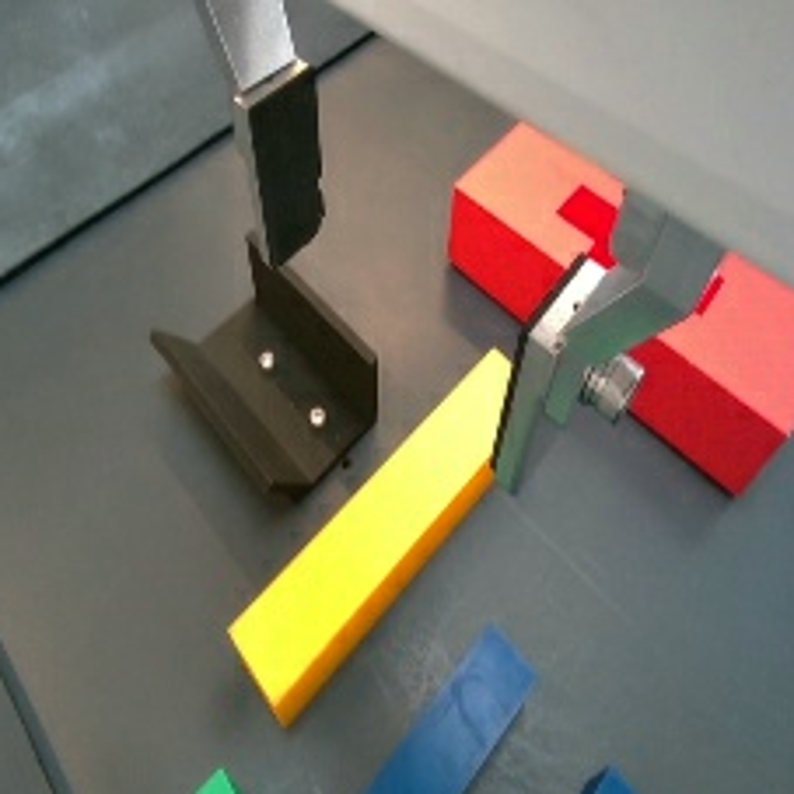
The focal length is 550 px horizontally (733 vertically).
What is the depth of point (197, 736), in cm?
27.7
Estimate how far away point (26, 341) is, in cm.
39.1
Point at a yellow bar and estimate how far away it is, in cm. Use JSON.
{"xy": [299, 631], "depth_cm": 26.2}
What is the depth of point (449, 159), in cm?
47.7
